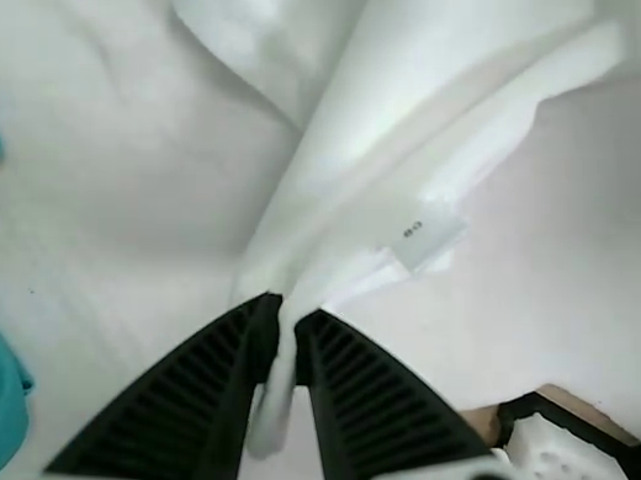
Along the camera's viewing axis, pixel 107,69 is 0.156 metres out.
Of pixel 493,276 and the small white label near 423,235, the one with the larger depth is pixel 493,276.
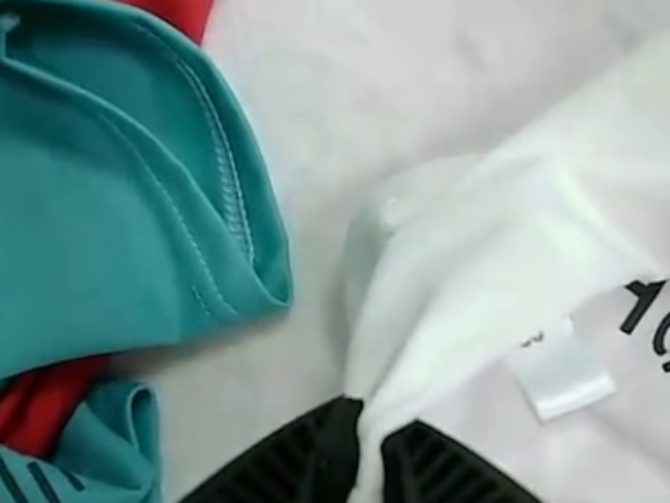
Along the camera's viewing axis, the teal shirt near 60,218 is 0.196 metres out.
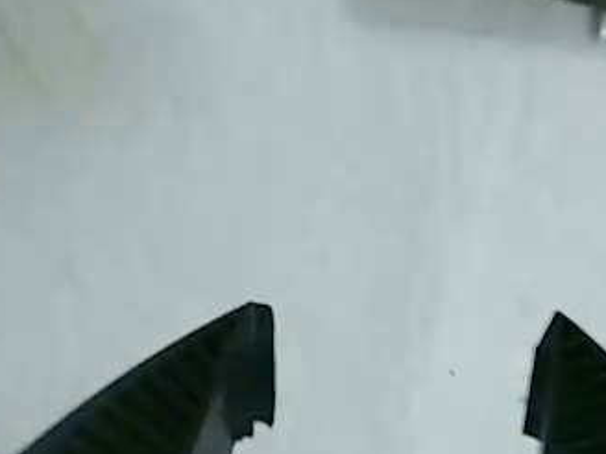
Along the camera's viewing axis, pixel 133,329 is 0.234 metres out.
